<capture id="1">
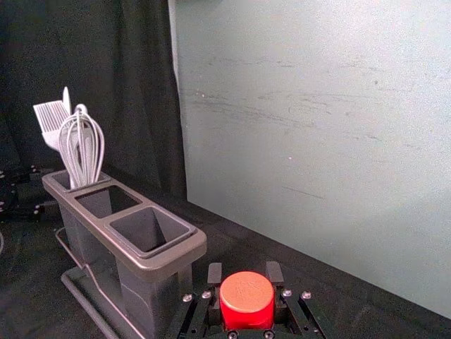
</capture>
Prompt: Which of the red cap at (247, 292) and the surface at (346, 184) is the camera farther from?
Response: The more distant is the surface at (346, 184).

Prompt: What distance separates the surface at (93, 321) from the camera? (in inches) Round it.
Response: It's roughly 13 in from the lens.

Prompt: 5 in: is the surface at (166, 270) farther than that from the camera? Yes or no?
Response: yes

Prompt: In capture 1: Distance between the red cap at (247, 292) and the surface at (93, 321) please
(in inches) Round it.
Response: Roughly 11 in in a straight line.

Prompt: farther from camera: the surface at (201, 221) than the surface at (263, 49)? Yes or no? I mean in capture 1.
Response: no

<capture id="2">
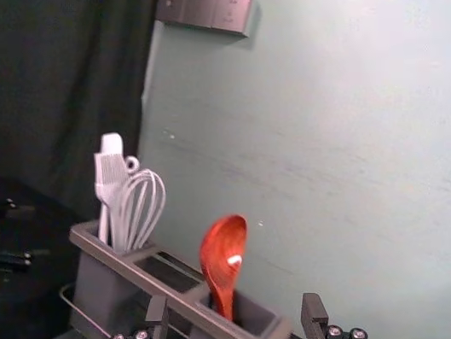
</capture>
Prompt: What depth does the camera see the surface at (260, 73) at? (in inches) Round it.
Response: 33 in or so.

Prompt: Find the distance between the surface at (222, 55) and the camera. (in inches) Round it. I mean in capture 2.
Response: Its depth is about 34 in.

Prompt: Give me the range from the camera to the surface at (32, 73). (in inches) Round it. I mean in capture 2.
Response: Looks like 30 in.

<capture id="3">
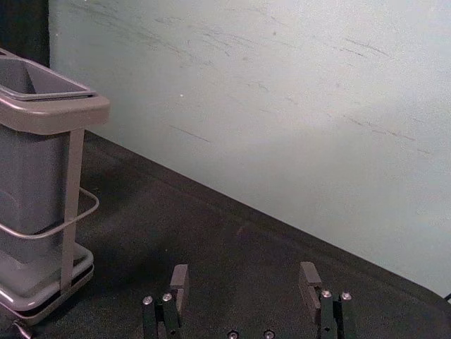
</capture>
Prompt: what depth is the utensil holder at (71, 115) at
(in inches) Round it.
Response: 6 in.

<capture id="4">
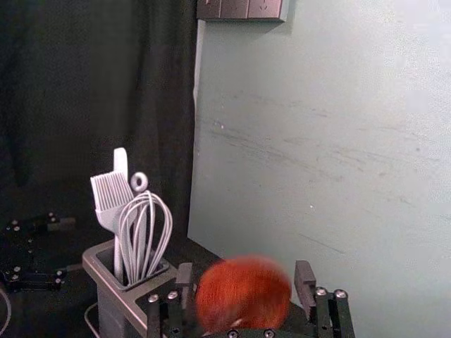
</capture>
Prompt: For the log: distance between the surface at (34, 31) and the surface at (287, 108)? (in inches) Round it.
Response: About 24 in.

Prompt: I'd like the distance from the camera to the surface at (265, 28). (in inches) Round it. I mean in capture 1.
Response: Roughly 27 in from the viewpoint.

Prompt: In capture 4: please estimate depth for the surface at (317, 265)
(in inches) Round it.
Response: Close to 30 in.

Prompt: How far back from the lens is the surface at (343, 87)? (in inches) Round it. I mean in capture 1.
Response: Looks like 25 in.

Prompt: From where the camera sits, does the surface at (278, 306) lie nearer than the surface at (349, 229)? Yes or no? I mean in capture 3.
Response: yes

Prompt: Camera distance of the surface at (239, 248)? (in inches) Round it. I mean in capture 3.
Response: Estimated at 13 in.

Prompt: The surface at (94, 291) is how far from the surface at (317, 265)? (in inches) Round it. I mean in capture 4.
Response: Roughly 22 in.

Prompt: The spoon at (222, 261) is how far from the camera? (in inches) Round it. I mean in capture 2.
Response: The depth is 12 in.

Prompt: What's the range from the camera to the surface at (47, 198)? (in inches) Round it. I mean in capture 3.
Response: 7 in, roughly.

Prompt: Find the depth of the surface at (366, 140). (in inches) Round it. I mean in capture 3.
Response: Somewhere near 25 in.

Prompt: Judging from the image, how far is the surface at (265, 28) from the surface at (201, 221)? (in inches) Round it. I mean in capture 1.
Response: Roughly 20 in in a straight line.

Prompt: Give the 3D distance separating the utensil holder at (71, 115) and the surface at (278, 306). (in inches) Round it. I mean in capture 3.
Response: 10 in

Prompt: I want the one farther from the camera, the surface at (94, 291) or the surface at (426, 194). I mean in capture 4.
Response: The farther one is the surface at (426, 194).

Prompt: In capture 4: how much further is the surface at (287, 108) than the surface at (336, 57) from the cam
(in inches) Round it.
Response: Just about 4 in.

